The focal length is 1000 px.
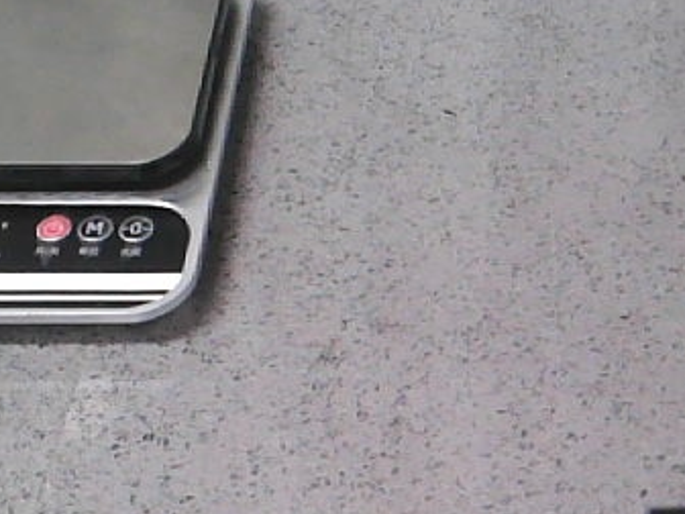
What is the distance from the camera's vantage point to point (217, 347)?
35.3 cm

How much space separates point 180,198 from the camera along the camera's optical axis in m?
0.372

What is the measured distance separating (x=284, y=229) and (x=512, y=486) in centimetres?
13.8

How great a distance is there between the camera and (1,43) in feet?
1.373

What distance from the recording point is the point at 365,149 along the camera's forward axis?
41.5 cm

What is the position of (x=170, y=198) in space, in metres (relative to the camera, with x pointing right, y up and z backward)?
(-0.062, 0.021, -0.372)

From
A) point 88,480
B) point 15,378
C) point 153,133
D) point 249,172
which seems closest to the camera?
point 88,480

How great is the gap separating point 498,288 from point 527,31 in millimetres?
154

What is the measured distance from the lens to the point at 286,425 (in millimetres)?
329

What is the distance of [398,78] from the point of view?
0.445m

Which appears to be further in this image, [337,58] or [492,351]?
[337,58]

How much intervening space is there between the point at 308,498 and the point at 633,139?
203 millimetres

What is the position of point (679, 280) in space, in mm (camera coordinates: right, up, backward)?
(122, -8, -356)

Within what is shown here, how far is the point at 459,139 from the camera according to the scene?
0.415 m

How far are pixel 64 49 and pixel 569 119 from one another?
0.206 meters

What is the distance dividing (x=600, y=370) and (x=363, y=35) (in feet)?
0.682

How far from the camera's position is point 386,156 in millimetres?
412

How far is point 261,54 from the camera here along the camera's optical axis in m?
0.463

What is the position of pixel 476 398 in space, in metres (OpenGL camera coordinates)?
(0.044, -0.047, -0.329)

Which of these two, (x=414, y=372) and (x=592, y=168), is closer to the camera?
(x=414, y=372)

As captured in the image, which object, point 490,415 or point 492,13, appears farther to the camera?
point 492,13

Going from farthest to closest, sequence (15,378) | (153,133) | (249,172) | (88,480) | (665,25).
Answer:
(665,25) > (249,172) > (153,133) > (15,378) > (88,480)

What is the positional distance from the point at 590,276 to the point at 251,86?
0.175m
